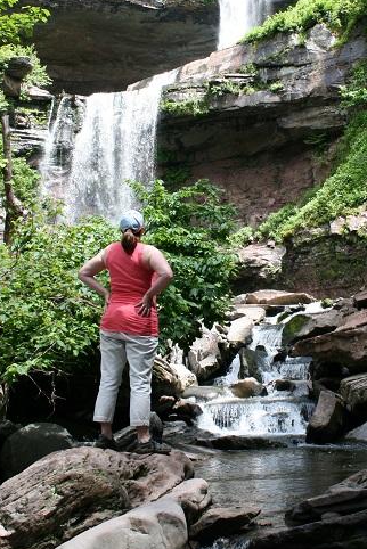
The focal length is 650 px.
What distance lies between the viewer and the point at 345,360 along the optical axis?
10.6 m

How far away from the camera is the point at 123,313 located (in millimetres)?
5499

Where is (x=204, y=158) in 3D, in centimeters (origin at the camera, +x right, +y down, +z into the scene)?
(87, -477, 2631)

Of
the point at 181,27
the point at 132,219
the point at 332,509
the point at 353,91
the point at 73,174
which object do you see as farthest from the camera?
the point at 181,27

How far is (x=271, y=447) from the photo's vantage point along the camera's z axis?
899 centimetres

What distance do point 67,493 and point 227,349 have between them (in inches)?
402

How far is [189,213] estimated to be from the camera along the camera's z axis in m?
9.32

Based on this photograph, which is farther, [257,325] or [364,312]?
[257,325]

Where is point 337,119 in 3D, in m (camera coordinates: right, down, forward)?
(5.59, -5.63, 22.75)

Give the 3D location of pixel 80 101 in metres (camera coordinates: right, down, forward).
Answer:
(-4.26, -7.14, 26.49)

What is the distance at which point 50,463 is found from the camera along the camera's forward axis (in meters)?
4.57

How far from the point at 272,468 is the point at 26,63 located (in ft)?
71.7

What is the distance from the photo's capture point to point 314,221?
65.9 ft

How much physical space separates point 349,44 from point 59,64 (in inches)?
615

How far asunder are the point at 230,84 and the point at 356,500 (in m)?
21.1

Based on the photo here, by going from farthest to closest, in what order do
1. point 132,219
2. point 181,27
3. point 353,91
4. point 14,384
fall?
point 181,27 > point 353,91 > point 14,384 > point 132,219

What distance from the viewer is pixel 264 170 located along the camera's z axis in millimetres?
25480

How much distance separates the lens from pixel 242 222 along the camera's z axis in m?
24.6

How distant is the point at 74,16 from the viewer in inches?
1163

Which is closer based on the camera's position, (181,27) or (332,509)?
(332,509)

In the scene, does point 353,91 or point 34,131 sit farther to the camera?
point 34,131

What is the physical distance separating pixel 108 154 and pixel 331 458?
19.8 metres

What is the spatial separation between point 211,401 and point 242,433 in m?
1.14
